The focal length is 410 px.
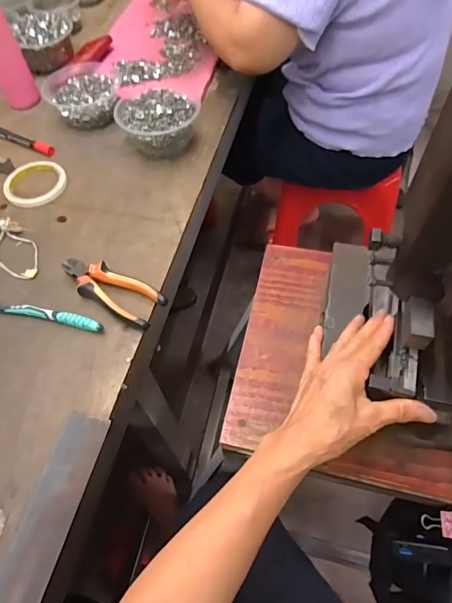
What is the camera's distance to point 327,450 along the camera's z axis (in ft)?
1.122

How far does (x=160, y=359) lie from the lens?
121.9 centimetres

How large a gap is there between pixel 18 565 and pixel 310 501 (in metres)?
0.794

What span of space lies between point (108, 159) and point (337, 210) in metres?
0.992

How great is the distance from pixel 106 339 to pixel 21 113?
541 millimetres

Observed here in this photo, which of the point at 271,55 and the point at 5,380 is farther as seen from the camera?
the point at 271,55

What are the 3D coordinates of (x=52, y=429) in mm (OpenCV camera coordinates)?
(-189, 139, 448)

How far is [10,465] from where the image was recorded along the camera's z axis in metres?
0.428

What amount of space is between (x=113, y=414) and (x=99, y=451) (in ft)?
0.140

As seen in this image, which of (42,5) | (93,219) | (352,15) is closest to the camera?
(93,219)

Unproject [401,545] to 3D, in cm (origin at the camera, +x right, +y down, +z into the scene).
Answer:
(20.5, 28.6, 48.1)

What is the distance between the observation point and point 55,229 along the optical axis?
0.609 meters

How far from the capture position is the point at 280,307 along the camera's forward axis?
559mm

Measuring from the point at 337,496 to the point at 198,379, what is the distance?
44.8 cm

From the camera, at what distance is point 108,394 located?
0.467 metres

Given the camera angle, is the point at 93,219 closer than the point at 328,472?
No

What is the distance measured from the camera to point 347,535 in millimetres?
909

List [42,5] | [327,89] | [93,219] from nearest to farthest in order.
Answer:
[93,219]
[327,89]
[42,5]

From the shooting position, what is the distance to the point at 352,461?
453 mm

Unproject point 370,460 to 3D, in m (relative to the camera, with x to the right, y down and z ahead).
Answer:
(0.158, 0.174, 0.450)

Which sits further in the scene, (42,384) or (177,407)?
(177,407)

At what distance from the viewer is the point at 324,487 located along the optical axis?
103.6 centimetres

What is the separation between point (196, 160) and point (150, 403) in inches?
15.51
